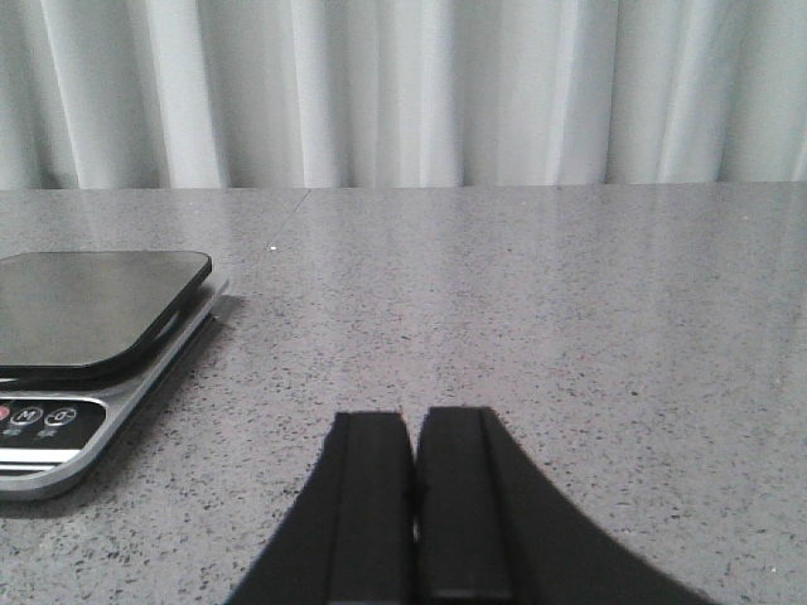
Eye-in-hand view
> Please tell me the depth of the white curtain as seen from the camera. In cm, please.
68.7
